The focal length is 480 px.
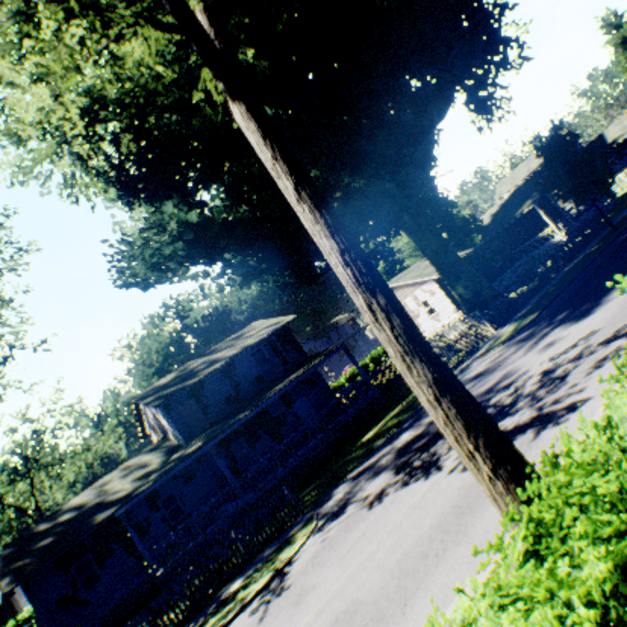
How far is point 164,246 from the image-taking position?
2167 cm

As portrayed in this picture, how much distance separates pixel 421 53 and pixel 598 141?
150ft

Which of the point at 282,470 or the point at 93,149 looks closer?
the point at 93,149

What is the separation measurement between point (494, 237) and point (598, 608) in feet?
151

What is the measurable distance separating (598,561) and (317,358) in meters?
28.2

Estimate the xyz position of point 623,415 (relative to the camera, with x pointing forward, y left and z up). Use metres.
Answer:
(4.83, -2.94, -0.94)

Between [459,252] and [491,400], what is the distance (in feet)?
95.5

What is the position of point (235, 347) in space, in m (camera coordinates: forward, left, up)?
(34.26, 5.53, -2.20)

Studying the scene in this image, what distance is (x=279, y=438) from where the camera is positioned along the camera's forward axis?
1279 inches

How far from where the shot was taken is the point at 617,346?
13.0 metres

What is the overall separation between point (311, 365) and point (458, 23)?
23738 millimetres

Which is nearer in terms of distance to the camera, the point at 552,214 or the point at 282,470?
the point at 282,470

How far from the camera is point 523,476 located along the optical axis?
7585 mm

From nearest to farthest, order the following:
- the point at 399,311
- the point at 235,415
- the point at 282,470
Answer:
the point at 399,311
the point at 282,470
the point at 235,415

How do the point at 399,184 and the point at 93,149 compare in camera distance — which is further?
the point at 399,184

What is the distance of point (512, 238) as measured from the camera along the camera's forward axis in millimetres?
46427

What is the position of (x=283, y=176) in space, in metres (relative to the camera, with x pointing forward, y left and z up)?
(8.38, 0.54, 2.46)

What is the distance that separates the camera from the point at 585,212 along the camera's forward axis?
43.8 meters

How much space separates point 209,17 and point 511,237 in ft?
140

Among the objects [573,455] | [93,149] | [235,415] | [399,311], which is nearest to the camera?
[573,455]

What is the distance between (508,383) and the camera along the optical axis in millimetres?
16685

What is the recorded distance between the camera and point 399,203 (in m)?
23.3

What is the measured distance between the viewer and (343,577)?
1190 cm
